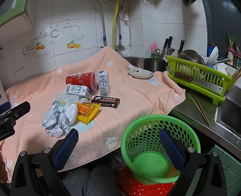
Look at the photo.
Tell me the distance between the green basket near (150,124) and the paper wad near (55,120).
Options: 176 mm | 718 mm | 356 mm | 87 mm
356 mm
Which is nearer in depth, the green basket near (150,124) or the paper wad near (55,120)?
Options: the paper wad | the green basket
the paper wad
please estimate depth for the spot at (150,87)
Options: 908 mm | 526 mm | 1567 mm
526 mm
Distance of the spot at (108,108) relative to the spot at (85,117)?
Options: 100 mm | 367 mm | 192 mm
100 mm
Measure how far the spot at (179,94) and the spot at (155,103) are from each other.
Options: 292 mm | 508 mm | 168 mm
168 mm
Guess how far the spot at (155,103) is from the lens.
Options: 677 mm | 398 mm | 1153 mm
398 mm
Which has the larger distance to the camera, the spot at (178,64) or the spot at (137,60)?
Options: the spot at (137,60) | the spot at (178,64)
the spot at (137,60)
